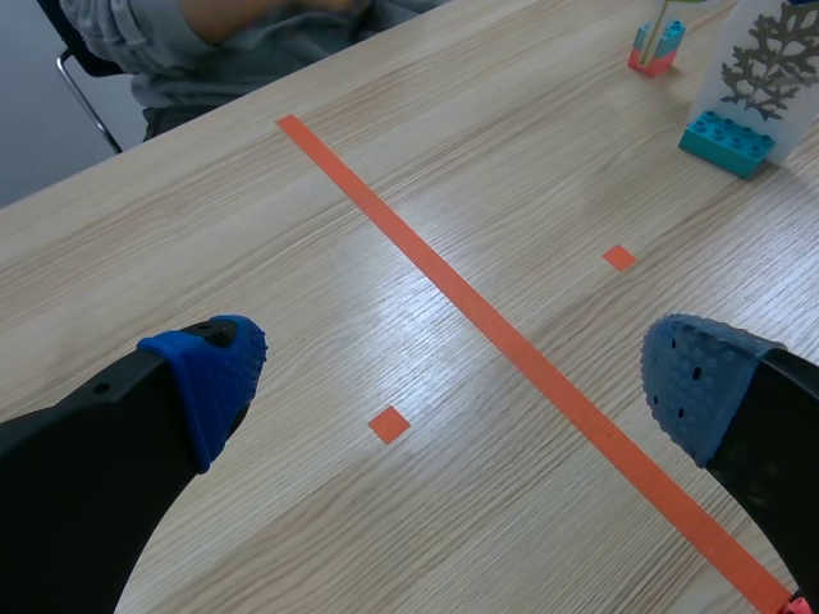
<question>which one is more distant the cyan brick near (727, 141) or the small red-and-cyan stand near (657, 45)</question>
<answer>the small red-and-cyan stand</answer>
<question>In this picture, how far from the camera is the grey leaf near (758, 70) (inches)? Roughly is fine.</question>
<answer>15 inches</answer>
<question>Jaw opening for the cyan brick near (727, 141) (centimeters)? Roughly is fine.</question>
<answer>4 centimeters</answer>
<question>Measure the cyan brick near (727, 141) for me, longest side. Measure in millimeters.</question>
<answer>67 millimeters</answer>
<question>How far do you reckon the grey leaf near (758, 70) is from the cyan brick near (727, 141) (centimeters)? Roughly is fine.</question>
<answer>5 centimeters</answer>
